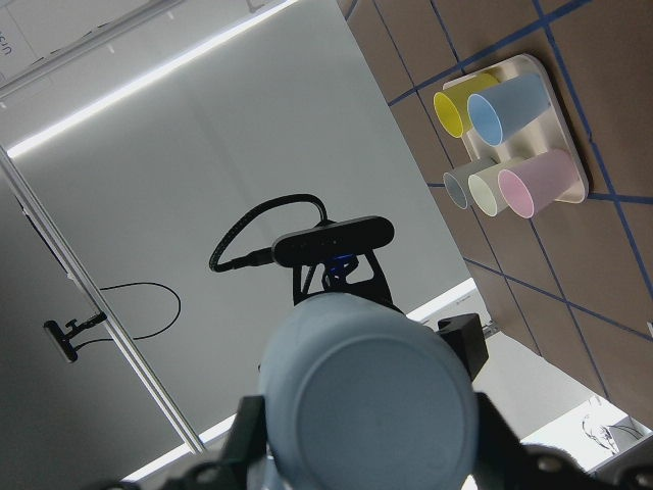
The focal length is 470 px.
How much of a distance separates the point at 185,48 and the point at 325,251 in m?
2.020

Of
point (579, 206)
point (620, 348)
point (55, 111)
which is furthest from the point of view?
point (55, 111)

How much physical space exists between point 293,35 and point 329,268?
2.002 metres

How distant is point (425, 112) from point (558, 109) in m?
0.456

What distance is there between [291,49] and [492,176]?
5.291ft

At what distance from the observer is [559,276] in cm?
86.4

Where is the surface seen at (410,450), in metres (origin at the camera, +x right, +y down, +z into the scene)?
(0.021, 0.056, 0.127)

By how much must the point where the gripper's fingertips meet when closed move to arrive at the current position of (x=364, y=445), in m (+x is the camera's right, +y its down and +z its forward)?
(-0.002, -0.005, -0.033)

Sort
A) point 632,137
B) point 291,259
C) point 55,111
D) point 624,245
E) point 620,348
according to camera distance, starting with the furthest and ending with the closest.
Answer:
point 55,111 > point 620,348 > point 624,245 > point 632,137 > point 291,259

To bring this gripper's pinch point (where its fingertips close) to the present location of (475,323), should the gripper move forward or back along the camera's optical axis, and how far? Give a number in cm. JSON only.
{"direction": "forward", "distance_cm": 9.8}

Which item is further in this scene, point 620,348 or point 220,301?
point 220,301

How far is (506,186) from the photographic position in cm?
67.1

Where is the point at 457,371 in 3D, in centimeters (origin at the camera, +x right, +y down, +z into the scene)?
(3.5, 3.6, 13.3)

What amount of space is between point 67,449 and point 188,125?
1.630 metres

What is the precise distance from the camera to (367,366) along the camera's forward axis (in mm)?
129

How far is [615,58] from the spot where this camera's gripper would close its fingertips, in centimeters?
49.8

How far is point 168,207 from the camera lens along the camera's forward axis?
214.1 cm

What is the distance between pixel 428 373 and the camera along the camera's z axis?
5.13 inches

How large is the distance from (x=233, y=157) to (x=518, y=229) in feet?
4.953

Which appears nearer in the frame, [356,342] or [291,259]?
[356,342]

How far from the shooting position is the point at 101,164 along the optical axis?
2076mm

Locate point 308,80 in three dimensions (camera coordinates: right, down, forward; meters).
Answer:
(-0.109, -0.730, 2.126)

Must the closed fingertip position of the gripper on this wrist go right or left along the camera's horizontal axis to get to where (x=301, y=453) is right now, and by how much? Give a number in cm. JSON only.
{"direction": "left", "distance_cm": 1.9}

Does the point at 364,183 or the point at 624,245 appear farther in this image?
the point at 364,183

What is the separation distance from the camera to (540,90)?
602 millimetres

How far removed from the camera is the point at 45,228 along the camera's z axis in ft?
3.659

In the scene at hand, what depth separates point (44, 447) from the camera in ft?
7.243
